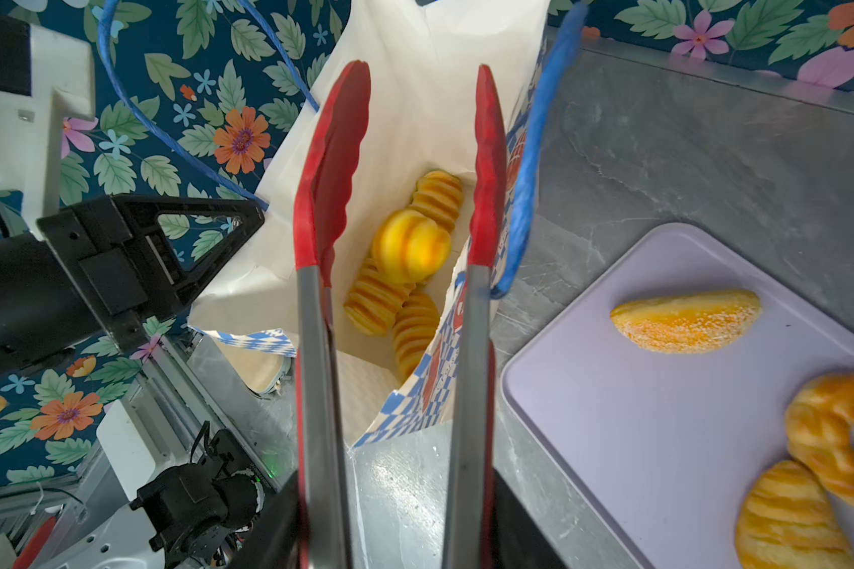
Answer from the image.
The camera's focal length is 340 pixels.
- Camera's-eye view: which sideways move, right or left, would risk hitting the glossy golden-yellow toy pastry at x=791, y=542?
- Right
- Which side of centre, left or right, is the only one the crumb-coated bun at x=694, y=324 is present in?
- Right
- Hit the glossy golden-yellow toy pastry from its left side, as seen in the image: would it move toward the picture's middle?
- No
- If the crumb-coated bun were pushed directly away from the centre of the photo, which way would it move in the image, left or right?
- Right
